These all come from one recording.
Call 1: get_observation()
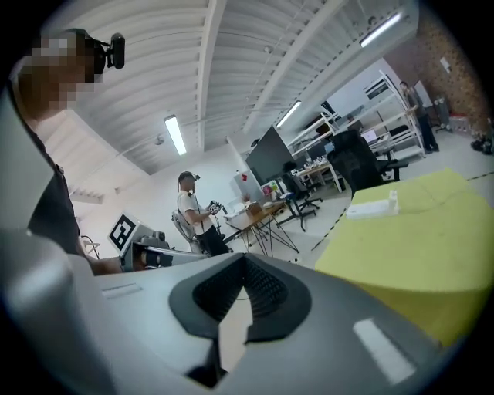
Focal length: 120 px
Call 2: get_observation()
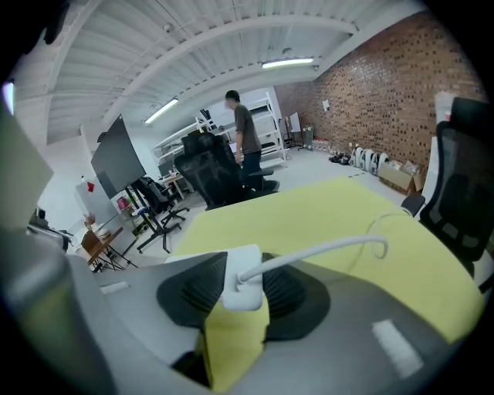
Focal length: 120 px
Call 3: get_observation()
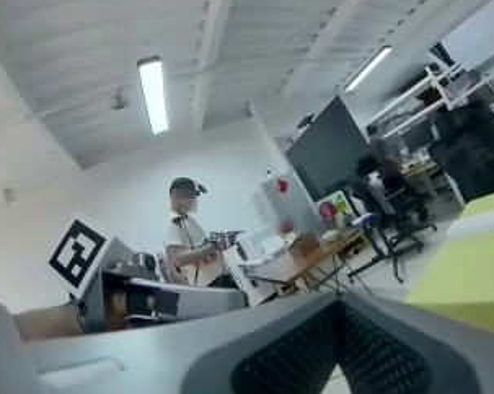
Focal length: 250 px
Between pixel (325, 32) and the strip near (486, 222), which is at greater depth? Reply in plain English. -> Pixel (325, 32), I'd say.
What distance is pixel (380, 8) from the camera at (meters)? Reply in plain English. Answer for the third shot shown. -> It's roughly 2.37 m from the lens.
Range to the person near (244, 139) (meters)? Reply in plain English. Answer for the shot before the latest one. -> I'd say 1.25 m.
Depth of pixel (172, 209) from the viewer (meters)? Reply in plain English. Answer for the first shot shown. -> Roughly 2.79 m from the viewpoint.
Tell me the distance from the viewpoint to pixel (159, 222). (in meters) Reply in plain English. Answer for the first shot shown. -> I'd estimate 2.64 m.
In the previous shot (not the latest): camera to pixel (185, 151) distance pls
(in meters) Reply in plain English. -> About 0.76 m from the camera.
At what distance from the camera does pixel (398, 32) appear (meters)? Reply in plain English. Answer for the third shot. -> It's roughly 2.86 m from the lens.
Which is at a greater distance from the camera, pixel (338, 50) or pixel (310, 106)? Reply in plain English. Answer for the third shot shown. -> Pixel (310, 106) is further.
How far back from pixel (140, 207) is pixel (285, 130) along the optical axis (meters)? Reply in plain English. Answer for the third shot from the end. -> 1.77 m farther.
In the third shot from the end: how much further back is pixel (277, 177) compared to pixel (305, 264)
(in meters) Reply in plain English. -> 0.87 m, approximately.
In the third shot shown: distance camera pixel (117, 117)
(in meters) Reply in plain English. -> Roughly 2.92 m from the viewpoint.
